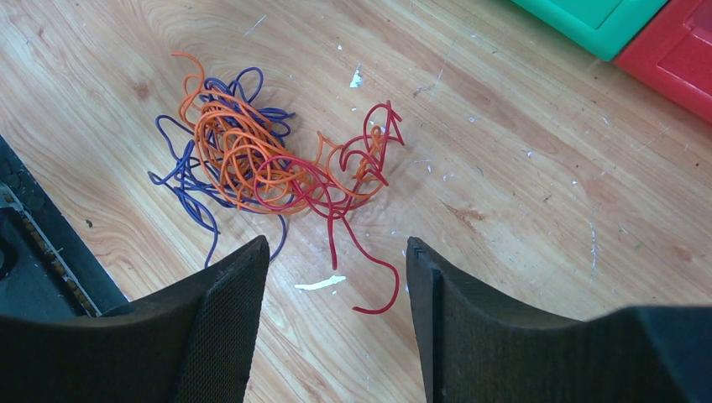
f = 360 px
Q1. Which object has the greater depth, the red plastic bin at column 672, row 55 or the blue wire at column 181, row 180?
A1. The blue wire, it's more distant.

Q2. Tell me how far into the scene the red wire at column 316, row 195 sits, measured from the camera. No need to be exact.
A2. I'd estimate 239 mm.

